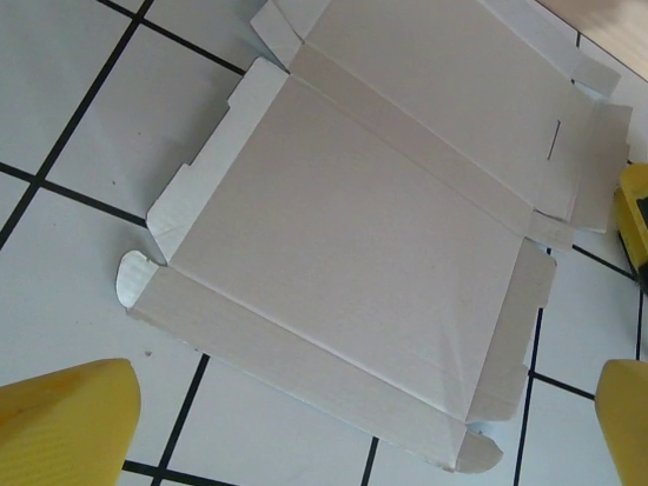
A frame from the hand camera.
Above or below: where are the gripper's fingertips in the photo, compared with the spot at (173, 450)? In the photo, the gripper's fingertips are above the spot at (173, 450).
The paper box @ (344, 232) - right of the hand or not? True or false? false
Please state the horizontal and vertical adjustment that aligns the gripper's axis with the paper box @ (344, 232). To line the gripper up with the paper box @ (344, 232) in its own frame, it should move 1.1 cm to the left and 5.8 cm down.
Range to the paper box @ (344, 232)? The range from the camera to the paper box @ (344, 232) is 26.9 cm.
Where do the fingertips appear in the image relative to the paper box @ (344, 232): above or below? In the image, the fingertips are below the paper box @ (344, 232).
